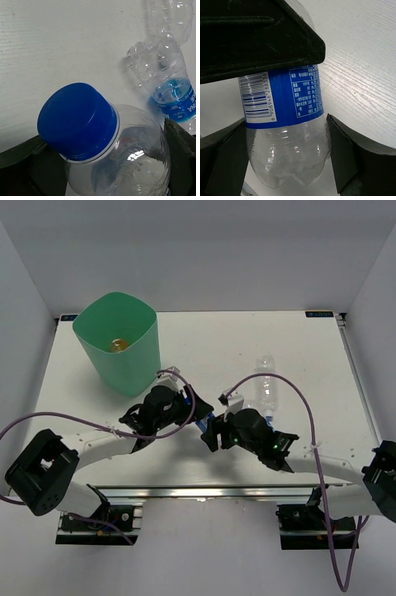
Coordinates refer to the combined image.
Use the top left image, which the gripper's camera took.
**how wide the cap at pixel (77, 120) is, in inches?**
1.3 inches

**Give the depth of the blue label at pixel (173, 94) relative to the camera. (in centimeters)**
30.0 centimeters

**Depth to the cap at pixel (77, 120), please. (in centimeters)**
8.9 centimeters

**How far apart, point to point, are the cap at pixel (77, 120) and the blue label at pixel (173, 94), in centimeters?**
22.7 centimeters

